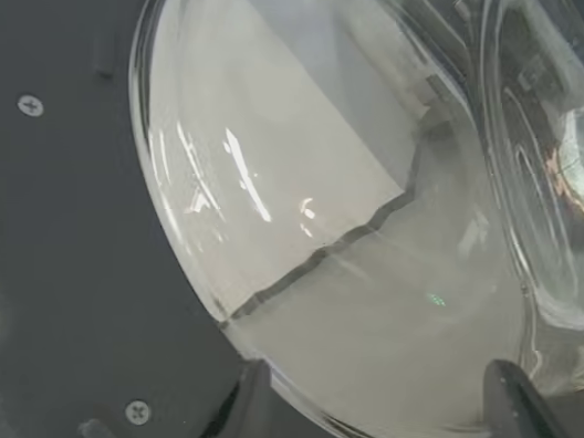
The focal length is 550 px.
> how far between the spot at 146,152 and the spot at 102,113
[cm] Return JSON.
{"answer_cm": 2.0}
> What's the camera's distance to the spot at 146,152? [cm] Return JSON.
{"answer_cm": 19.3}
> What's the depth to the spot at 59,11? [cm] Return JSON.
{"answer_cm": 20.0}
> What's the z-distance of the spot at 102,113 from the camera? [cm] Return JSON.
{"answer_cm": 19.5}
> Looking at this photo, what's the depth of the spot at 337,69? [cm] Return JSON.
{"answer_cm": 20.0}
